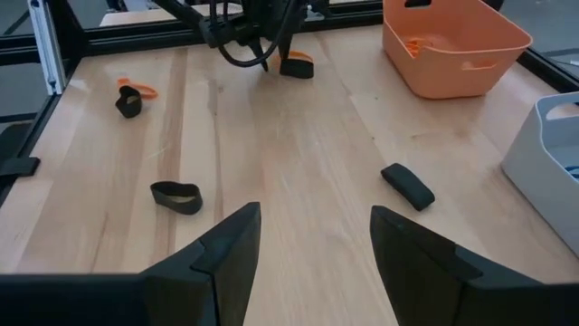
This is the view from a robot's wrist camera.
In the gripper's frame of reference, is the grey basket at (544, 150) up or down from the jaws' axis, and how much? 2.7 cm down
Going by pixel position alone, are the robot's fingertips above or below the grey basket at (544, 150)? below
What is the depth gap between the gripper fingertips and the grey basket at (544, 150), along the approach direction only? 16.1 cm
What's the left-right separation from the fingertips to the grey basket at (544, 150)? 22.3 cm right
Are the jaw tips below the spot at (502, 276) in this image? no
